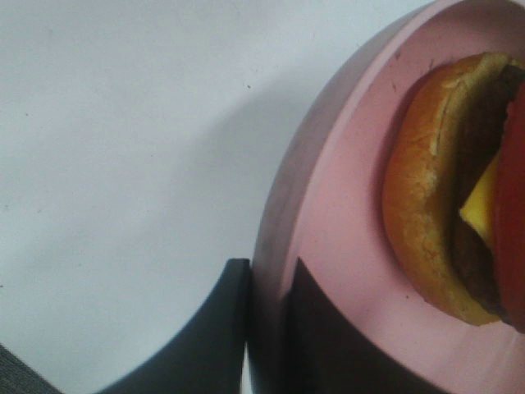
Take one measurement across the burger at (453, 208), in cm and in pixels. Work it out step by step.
Physical size ~ 8.6 cm
Opposite edges: (453, 62), (453, 316)
Size in the image = 316 - 62 = 254 px
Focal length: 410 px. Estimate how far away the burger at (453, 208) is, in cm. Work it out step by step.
Depth = focal length * physical size / size in the image = 410 * 8.6 / 254 = 13.9 cm
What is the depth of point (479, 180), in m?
0.121
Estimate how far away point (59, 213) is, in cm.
22.7
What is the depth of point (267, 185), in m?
0.320
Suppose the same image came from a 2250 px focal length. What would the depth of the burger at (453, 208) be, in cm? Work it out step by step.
Depth = focal length * physical size / size in the image = 2250 * 8.6 / 254 = 76.2 cm
